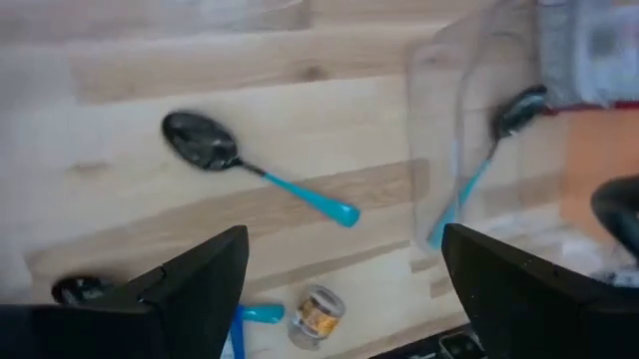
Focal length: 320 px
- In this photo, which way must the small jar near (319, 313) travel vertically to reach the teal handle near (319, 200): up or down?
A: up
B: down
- A
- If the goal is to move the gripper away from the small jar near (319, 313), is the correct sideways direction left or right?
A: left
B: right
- B
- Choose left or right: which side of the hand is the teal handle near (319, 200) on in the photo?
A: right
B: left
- B
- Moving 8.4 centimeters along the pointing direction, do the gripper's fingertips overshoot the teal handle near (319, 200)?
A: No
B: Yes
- A
